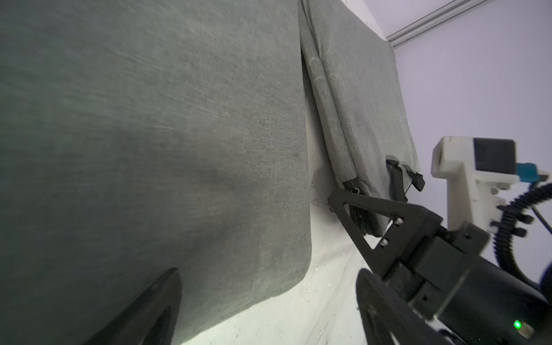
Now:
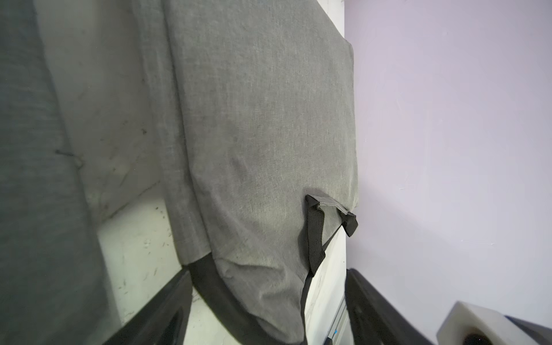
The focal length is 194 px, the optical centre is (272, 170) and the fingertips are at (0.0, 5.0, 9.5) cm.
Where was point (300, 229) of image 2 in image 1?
[388, 183]
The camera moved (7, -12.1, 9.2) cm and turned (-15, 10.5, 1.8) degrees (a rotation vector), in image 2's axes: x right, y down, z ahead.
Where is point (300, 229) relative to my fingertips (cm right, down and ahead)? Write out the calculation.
Same point in image 1: (388, 183)
Lens distortion: small
Corrected for the turn = (388, 183) rotated by (15, -10.5, -1.8) degrees = (345, 130)
Shift in y = 130 − 229 = -99 px
Pixels from centre = 130 − 170 = -40 px
Depth = (focal length × move down − pixels from centre × move ahead) / shift = (194 × (-12.1) − (-40) × 9.2) / (-99) = (-2347.4 − (-368)) / (-99) = -1979.4 / (-99) = 20.0 cm
Right of the camera ≈ 2.8 cm
Down from the camera ≈ 5.7 cm
Offset = (right, down, depth) − fingertips = (2.8, 5.7, 20.0) − (0.0, 5.0, 9.5) = (2.8, 0.7, 10.5) cm
Between the fingers? no
